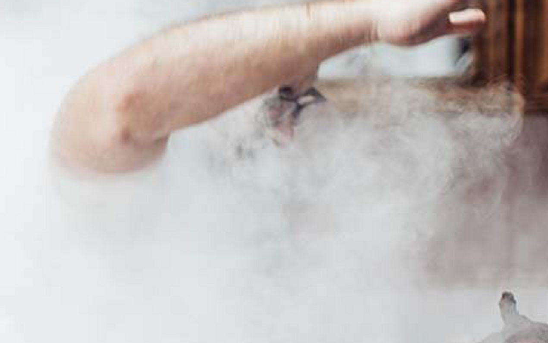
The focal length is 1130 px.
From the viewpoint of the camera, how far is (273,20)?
50.9 inches

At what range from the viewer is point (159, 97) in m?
1.29

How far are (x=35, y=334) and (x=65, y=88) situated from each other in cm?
36

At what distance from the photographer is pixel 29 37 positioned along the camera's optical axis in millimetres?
1695

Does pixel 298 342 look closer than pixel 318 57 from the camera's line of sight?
No

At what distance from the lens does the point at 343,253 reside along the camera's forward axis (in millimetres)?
1983

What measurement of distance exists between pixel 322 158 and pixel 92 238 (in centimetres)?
60

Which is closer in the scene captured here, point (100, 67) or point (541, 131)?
point (100, 67)

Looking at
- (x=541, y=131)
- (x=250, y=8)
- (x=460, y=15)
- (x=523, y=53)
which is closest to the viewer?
(x=460, y=15)

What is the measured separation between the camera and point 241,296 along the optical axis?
1639 millimetres

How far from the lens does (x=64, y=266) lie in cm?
155

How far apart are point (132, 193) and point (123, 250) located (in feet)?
0.41

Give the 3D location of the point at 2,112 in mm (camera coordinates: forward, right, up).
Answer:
(1629, -380, 83)

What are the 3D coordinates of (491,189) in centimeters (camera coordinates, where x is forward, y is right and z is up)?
(237, 46, -4)

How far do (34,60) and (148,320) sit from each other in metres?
0.41

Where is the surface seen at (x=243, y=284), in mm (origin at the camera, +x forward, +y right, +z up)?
(1642, -44, -163)

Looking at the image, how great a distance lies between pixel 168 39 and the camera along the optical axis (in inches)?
51.4

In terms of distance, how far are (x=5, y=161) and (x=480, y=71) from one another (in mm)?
812

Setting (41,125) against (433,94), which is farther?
(433,94)

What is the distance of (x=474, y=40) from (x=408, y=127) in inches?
7.5

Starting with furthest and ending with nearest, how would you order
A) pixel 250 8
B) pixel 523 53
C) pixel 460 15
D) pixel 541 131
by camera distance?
pixel 541 131 > pixel 523 53 > pixel 250 8 > pixel 460 15

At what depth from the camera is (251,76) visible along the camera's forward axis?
129 cm

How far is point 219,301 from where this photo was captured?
1616mm
